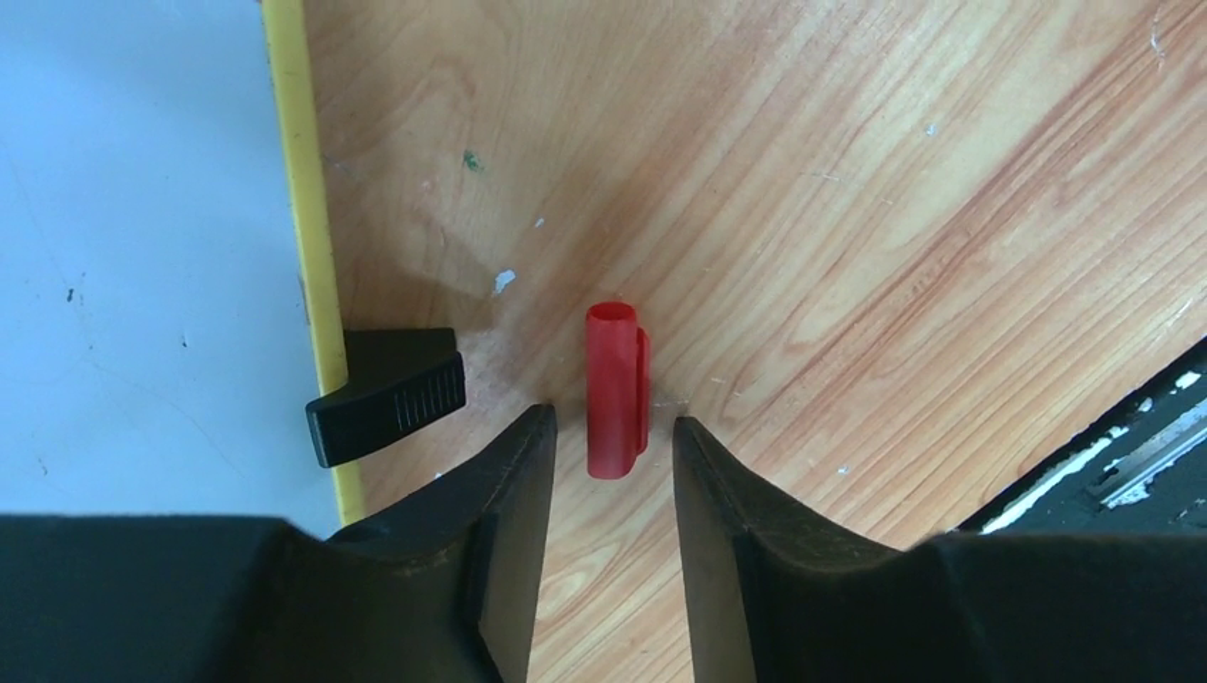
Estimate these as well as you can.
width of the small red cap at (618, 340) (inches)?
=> About 0.6 inches
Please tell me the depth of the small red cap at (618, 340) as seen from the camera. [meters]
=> About 0.133 meters
